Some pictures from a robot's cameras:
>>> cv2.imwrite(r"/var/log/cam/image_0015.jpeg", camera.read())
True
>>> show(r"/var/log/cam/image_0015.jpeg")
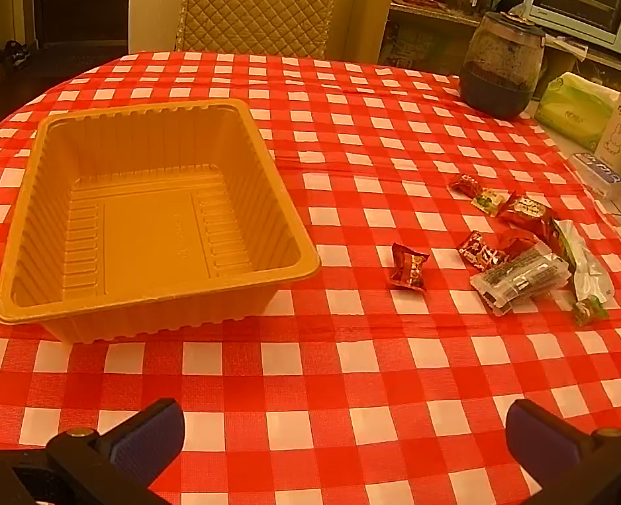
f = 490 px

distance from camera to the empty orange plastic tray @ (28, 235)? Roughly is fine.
328 millimetres.
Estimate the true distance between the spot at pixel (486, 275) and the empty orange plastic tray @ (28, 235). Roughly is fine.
385 millimetres.
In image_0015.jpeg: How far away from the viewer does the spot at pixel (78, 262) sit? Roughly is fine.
392 millimetres.
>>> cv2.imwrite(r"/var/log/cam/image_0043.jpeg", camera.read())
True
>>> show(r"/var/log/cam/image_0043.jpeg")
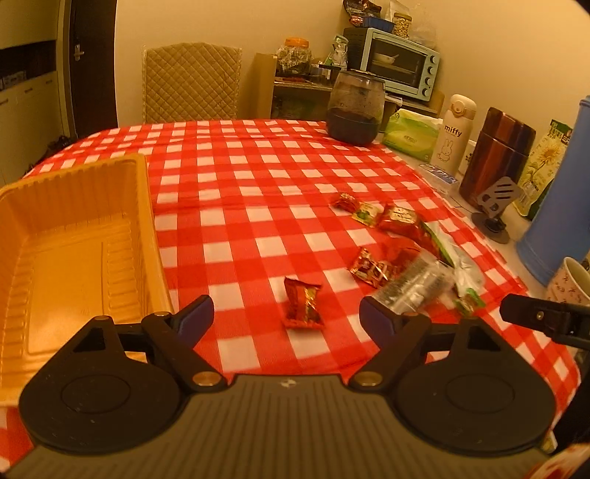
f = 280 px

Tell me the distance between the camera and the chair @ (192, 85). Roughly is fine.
1018 millimetres.
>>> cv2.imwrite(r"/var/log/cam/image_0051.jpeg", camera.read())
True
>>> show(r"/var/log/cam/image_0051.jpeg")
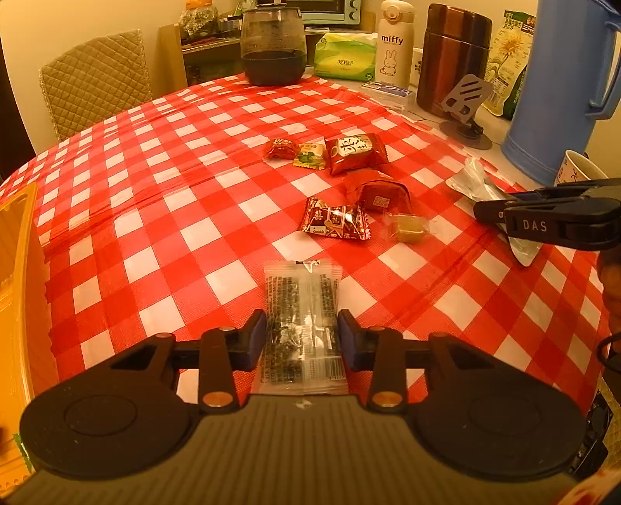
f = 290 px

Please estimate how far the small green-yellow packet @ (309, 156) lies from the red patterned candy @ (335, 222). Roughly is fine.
104 millimetres.
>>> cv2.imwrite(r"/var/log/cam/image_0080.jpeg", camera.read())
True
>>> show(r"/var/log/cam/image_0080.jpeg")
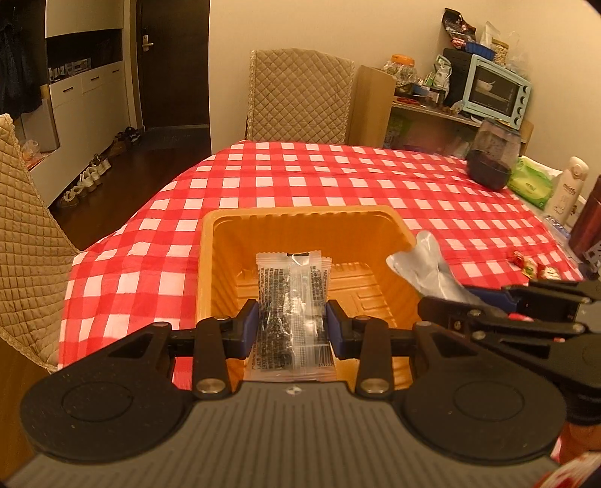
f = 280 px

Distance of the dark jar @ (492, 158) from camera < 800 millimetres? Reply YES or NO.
YES.
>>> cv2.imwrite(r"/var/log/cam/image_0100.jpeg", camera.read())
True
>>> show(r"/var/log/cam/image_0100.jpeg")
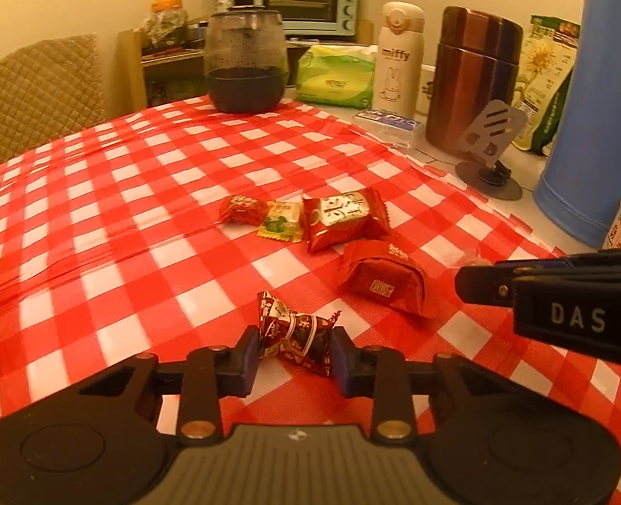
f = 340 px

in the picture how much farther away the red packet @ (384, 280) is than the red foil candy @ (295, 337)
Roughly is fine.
46 millimetres.
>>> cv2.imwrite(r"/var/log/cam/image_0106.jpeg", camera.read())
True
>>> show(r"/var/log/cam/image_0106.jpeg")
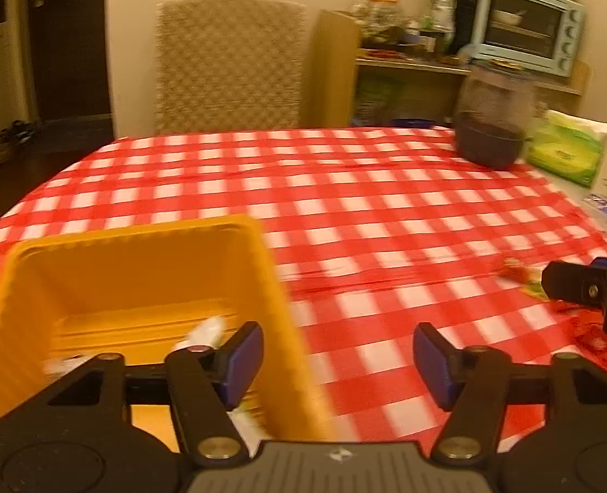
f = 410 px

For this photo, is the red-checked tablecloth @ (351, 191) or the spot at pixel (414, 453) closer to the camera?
The spot at pixel (414, 453).
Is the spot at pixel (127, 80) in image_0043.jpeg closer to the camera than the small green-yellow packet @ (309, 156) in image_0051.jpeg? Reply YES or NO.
NO.
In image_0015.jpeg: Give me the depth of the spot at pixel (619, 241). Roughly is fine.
531 millimetres.
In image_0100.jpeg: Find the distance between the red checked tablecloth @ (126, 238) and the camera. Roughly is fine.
235 millimetres.
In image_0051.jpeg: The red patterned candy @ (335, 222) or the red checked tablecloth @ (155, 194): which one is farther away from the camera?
The red checked tablecloth.
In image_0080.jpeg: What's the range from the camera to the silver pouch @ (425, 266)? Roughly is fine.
182 millimetres.
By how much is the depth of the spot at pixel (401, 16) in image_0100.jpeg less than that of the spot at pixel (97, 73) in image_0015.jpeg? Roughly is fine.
343 millimetres.
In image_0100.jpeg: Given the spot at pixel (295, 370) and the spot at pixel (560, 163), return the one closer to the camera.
The spot at pixel (295, 370).
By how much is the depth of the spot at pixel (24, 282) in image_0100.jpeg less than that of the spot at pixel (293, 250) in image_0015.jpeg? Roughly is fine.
160 millimetres.
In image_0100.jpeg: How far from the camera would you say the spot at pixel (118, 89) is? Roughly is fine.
1025 millimetres.
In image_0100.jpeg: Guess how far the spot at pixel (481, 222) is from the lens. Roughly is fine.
280 millimetres.
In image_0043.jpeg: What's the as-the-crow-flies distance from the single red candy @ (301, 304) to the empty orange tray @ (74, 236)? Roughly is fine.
272 millimetres.
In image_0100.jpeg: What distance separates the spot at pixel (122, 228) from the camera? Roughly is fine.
243 millimetres.
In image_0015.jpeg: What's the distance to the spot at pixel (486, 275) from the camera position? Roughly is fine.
427 millimetres.
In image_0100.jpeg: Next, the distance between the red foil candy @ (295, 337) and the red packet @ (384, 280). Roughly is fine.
72 millimetres.
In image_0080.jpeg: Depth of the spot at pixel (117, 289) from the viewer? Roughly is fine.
270 millimetres.
